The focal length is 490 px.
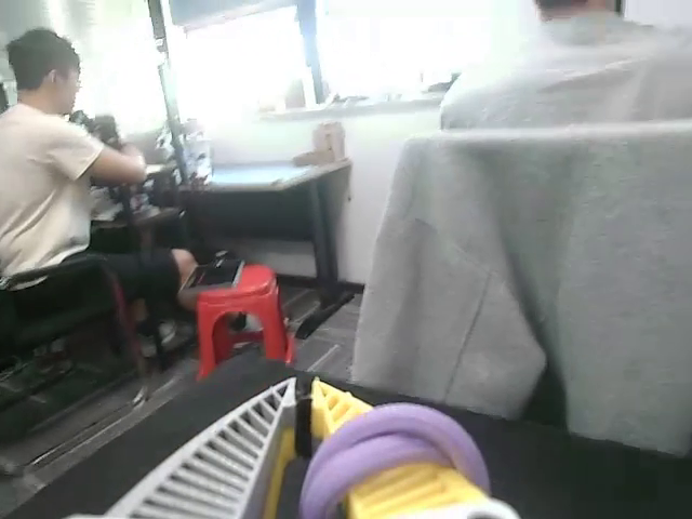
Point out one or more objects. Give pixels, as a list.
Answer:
- grey cloth (541, 271)

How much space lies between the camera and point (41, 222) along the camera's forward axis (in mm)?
1468
